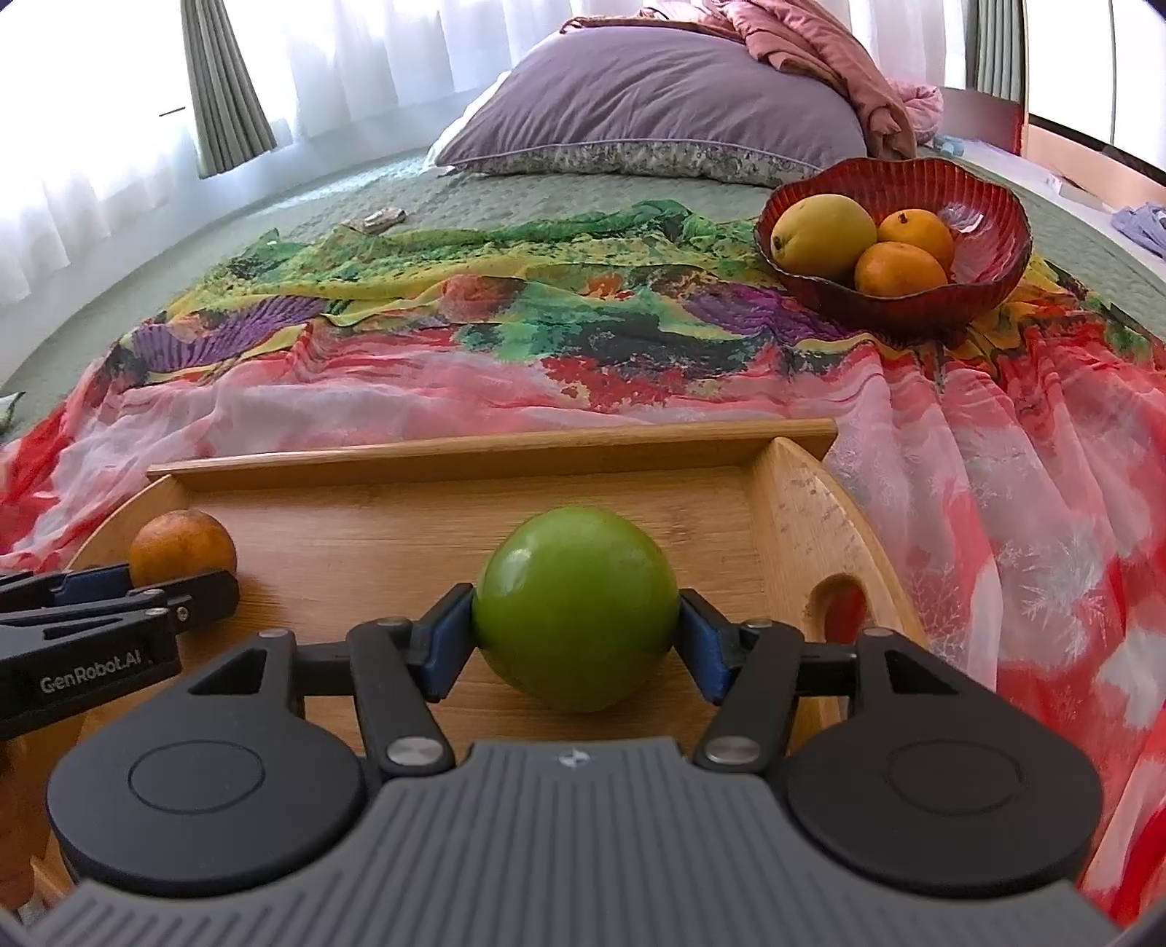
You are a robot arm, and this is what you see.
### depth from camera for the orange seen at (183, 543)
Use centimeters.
I'd say 16.9 centimeters.

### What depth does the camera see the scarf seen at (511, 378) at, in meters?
That's 0.306 meters.

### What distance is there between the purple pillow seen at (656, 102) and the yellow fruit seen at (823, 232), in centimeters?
~44.9 centimeters

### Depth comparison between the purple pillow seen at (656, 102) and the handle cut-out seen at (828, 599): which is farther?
It's the purple pillow.

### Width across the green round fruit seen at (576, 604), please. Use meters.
Probably around 0.046 meters.

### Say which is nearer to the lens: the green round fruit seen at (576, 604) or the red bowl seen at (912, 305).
The green round fruit, it seems.

